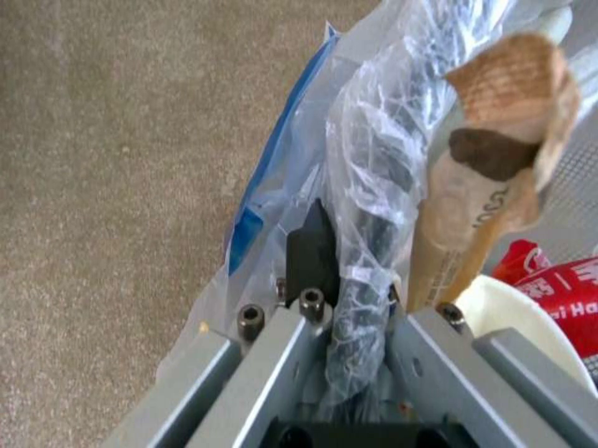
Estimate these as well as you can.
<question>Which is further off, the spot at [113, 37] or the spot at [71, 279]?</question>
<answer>The spot at [113, 37], by depth.</answer>
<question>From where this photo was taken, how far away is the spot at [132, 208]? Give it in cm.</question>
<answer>Around 32.8 cm.</answer>
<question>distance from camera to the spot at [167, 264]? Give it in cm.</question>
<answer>Roughly 32.4 cm.</answer>
